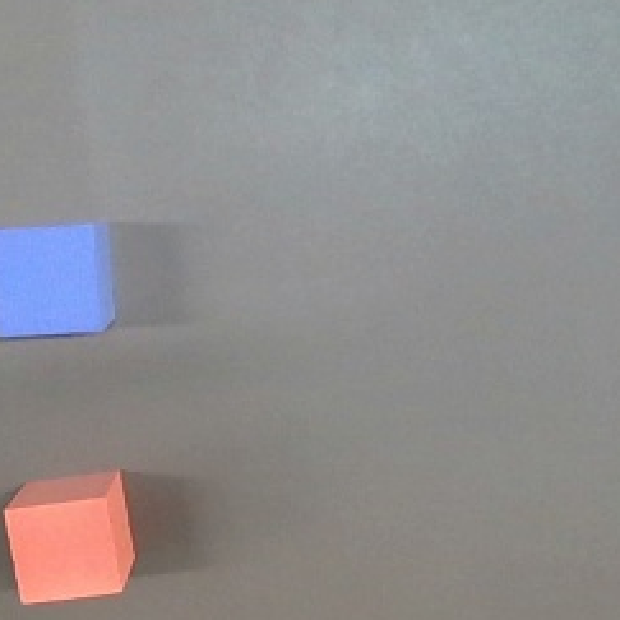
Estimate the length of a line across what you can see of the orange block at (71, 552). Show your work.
Physical size ≈ 7.6 cm
Opposite edges: (62, 477), (78, 599)
Size in the image = √((78 - 62)² + (599 - 477)²) = 123 px
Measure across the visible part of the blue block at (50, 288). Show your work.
Physical size ≈ 5.9 cm
Opposite edges: (47, 228), (54, 335)
Size in the image = √((54 - 47)² + (335 - 228)²) = 107 px
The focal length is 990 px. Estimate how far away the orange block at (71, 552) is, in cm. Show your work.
Depth = focal length × physical size / size in the image = 990 × 7.6 / 123 = 61.2 cm
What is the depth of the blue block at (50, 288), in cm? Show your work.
Depth = focal length × physical size / size in the image = 990 × 5.9 / 107 = 54.6 cm
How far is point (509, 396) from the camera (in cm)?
61.6
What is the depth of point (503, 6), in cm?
56.5
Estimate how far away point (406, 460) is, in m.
0.627
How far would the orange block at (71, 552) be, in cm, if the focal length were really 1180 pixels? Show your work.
Depth = focal length × physical size / size in the image = 1180 × 7.6 / 123 = 72.9 cm
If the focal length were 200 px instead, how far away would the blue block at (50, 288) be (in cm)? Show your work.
Depth = focal length × physical size / size in the image = 200 × 5.9 / 107 = 11.0 cm
